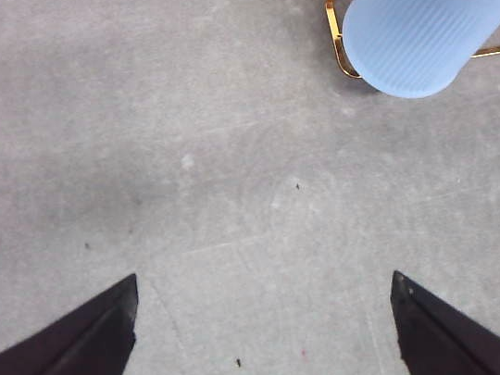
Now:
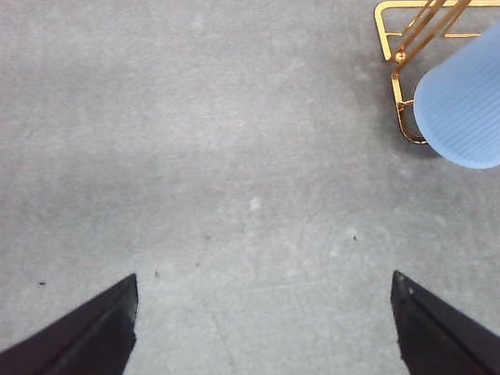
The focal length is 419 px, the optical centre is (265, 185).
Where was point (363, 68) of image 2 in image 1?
[295, 0]
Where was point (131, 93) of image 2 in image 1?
[39, 55]
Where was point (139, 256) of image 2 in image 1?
[66, 229]
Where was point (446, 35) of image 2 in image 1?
out of view
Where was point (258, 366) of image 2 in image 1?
[204, 327]
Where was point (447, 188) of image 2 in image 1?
[395, 123]
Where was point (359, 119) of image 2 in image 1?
[295, 58]
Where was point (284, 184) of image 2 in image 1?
[217, 137]
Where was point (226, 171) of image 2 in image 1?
[152, 130]
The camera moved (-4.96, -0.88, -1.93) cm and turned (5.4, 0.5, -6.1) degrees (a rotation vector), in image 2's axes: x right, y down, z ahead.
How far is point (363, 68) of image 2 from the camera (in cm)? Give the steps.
In image 1: (295, 0)
Lens distortion: small
Corrected for the turn = (295, 0) rotated by (-5.4, -0.5, 6.1) degrees = (307, 49)
Disparity in x = 307 - 363 = -56 px
Pixels from centre = 307 - 265 = 42 px
Depth = (focal length · move right - pixels from centre · move ahead) / disparity = (419 · (-4.96) - 42 · (-1.93)) / (-56) = (-2078.24 - (-81.06)) / (-56) = -1997.18 / (-56) = 35.7 cm
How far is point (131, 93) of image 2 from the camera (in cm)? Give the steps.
In image 1: (39, 55)
Lens distortion: small
Corrected for the turn = (39, 55) rotated by (-5.4, -0.5, 6.1) degrees = (53, 74)
Disparity in x = 53 - 131 = -78 px
Pixels from centre = 53 - 265 = -212 px
Depth = (focal length · move right - pixels from centre · move ahead) / disparity = (419 · (-4.96) - (-212) · (-1.93)) / (-78) = (-2078.24 - 409.16) / (-78) = -2487.4 / (-78) = 31.9 cm
